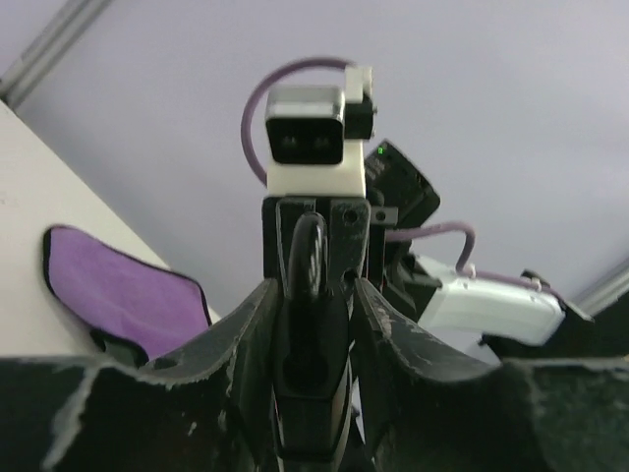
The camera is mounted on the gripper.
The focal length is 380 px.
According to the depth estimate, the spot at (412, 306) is 32.0 cm from the camera.
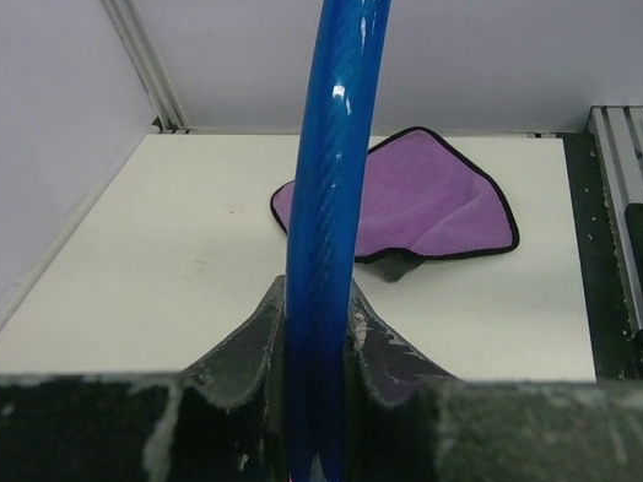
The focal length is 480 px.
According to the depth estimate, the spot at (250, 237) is 65.8 cm from the camera.
